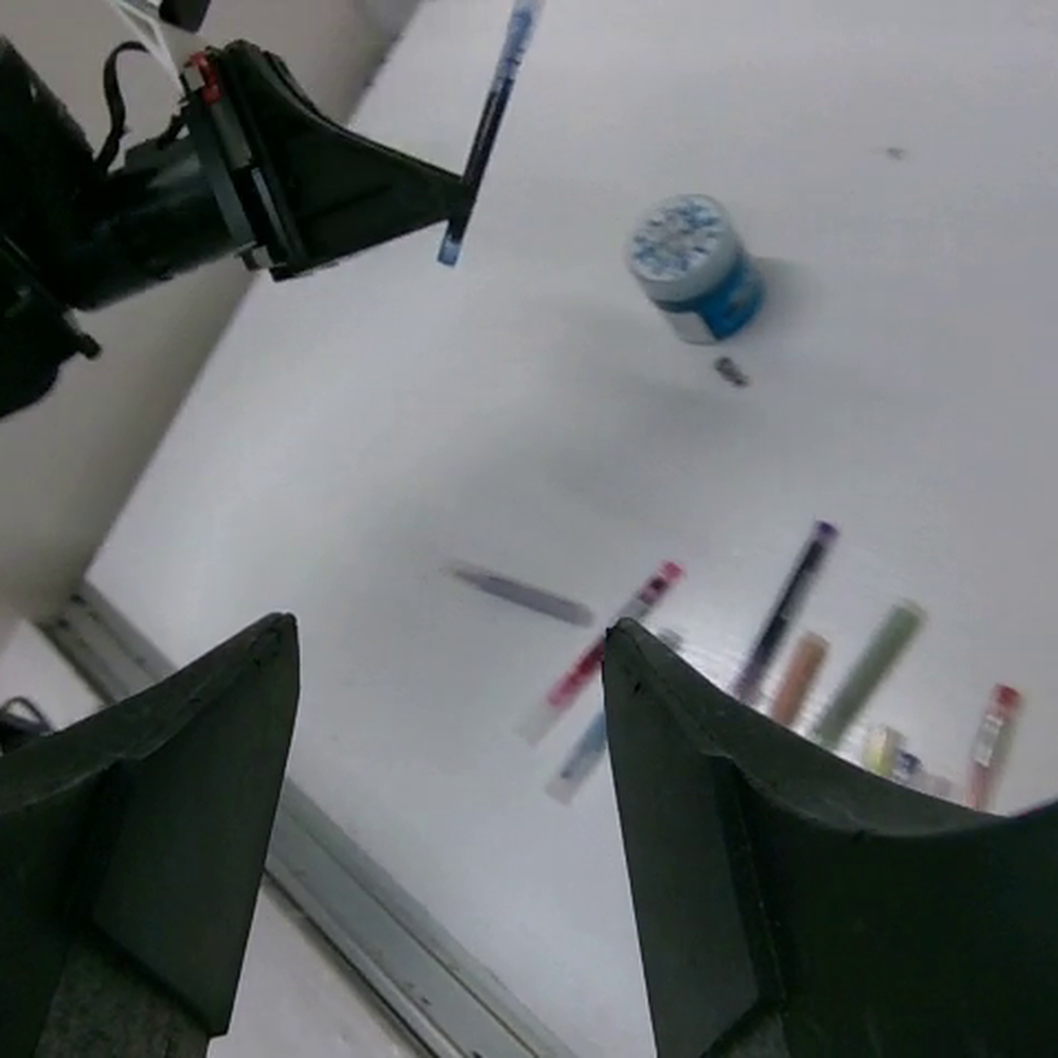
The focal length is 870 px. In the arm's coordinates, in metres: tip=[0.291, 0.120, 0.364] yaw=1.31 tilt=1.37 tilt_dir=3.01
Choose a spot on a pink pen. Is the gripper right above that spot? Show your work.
Pink pen: pixel (567, 688)
Going straight down, the gripper lands at: (863, 838)
Gap right in the image ≈ -0.154 m
Gap up in the image ≈ 0.095 m
Image right, in the arm's axes = (cos(yaw), sin(yaw)) = (cos(1.31), sin(1.31)) = (0.258, 0.966)
Image up, in the arm's axes = (-sin(yaw), cos(yaw)) = (-0.966, 0.258)
Move = gap right × image right + gap up × image up = -0.154 × (0.258, 0.966) + 0.095 × (-0.966, 0.258) = (-0.132, -0.124) m
New position = tip + move = (0.291, 0.120) + (-0.132, -0.124) = (0.159, -0.004) m
Length of the move = √((-0.132)² + (-0.124)²) = 0.181 m
Lined up (within 0.02 m)? 0.181 ≥ 0.02, so no
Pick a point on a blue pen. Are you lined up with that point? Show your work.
Blue pen: pixel (455, 221)
Going straight down, the gripper lands at: (863, 838)
Gap right in the image ≈ -0.091 m
Gap up in the image ≈ 0.254 m
Image right, in the arm's axes = (cos(yaw), sin(yaw)) = (cos(1.31), sin(1.31)) = (0.258, 0.966)
Image up, in the arm's axes = (-sin(yaw), cos(yaw)) = (-0.966, 0.258)
Move = gap right × image right + gap up × image up = -0.091 × (0.258, 0.966) + 0.254 × (-0.966, 0.258) = (-0.269, -0.022) m
New position = tip + move = (0.291, 0.120) + (-0.269, -0.022) = (0.022, 0.098) m
Length of the move = √((-0.269)² + (-0.022)²) = 0.270 m
Lined up (within 0.02 m)? 0.270 ≥ 0.02, so no
